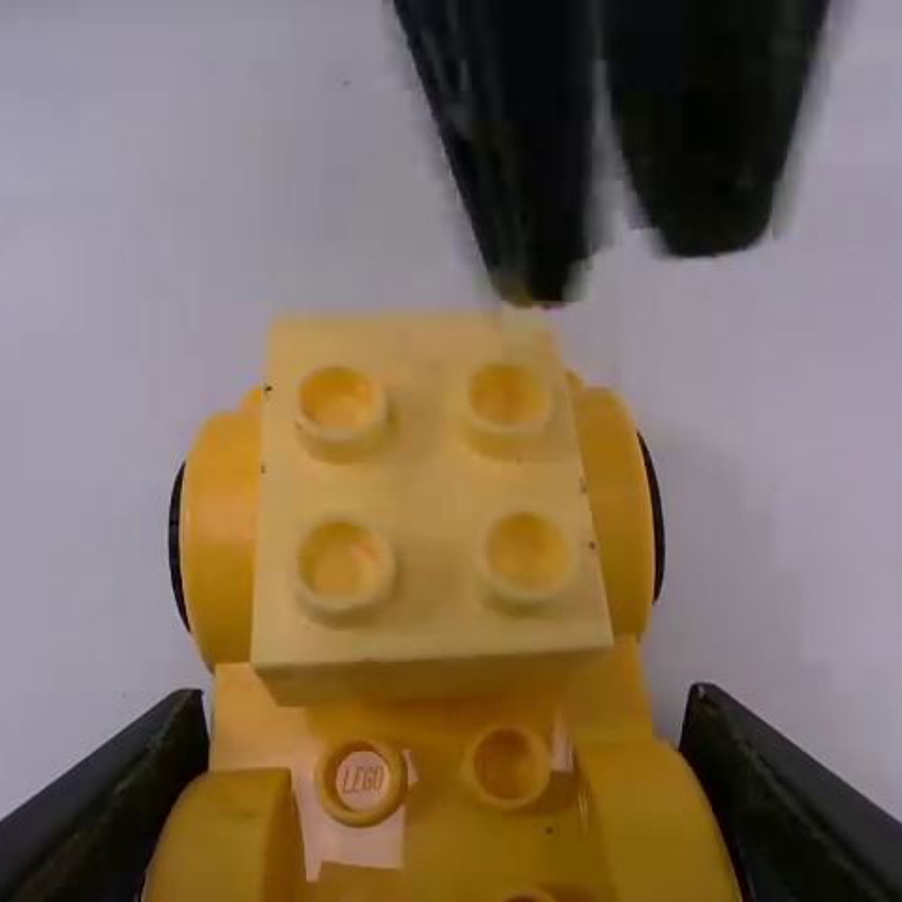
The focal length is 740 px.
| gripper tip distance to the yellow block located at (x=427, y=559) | 0.033 m |
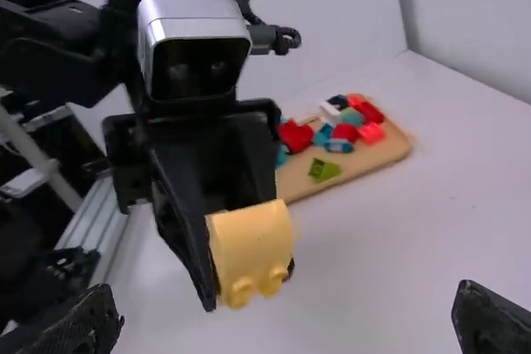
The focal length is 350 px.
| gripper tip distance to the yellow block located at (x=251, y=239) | 0.045 m |
